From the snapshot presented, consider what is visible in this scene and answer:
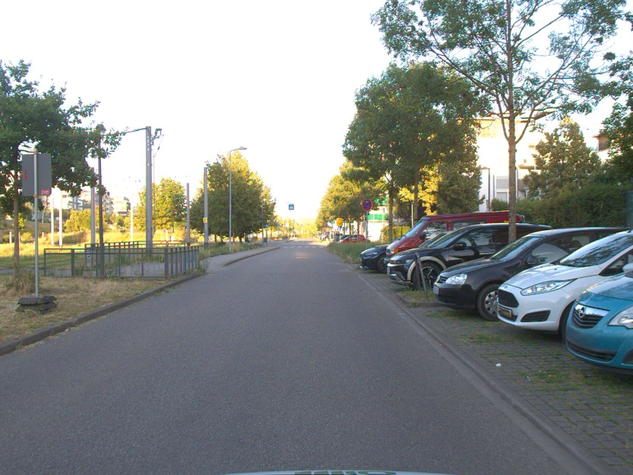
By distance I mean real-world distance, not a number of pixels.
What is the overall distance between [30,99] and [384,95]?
14868 mm

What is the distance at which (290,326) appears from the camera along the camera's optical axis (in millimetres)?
10404

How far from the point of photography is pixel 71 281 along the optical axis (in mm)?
18403

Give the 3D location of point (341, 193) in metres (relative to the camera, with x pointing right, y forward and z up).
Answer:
(2.32, 58.89, 3.86)

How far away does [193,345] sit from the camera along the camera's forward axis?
8704mm

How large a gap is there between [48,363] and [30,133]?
7.94 m

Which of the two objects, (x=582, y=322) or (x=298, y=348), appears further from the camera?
(x=298, y=348)

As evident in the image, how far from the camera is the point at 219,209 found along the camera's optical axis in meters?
61.1

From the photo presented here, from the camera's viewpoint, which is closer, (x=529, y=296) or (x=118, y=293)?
(x=529, y=296)

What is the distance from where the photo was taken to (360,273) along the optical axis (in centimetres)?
2394

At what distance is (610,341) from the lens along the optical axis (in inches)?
241

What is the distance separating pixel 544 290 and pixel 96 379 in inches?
226

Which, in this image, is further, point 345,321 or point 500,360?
point 345,321

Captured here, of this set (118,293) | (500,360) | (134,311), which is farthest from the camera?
(118,293)

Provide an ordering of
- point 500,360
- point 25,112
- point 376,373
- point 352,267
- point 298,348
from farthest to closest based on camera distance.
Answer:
point 352,267, point 25,112, point 298,348, point 500,360, point 376,373

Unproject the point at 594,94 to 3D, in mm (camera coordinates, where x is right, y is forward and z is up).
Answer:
(5781, 13334, 2847)

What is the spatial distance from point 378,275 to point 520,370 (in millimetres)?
14873

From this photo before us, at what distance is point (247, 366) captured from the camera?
7222 mm

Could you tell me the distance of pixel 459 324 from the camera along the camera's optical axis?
10370 millimetres

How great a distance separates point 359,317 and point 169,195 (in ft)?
231

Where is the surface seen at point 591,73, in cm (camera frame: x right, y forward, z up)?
(601, 1398, 341)

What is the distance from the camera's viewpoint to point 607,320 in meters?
6.02

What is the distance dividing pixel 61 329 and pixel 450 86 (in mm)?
10029
